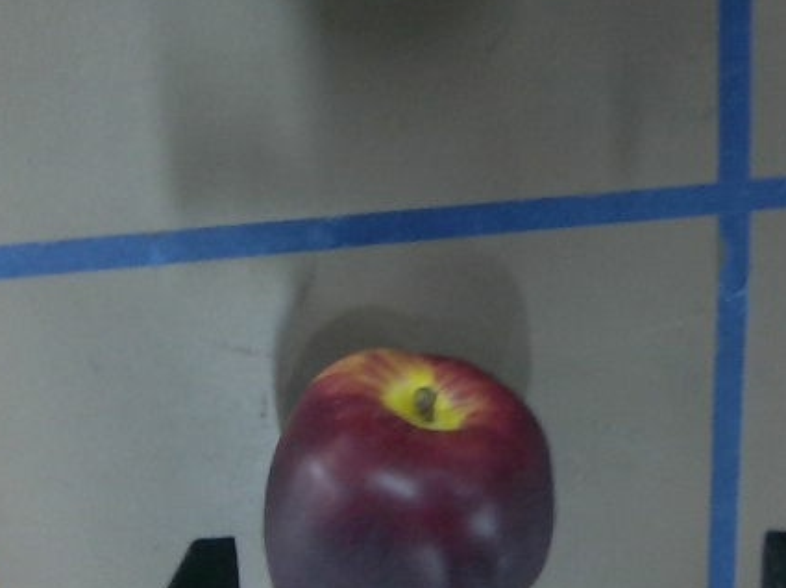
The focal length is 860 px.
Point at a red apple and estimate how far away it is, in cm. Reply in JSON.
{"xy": [409, 518], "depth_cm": 19.2}
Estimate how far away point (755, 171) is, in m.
0.24
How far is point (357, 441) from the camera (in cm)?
20.1
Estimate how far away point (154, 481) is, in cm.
23.9
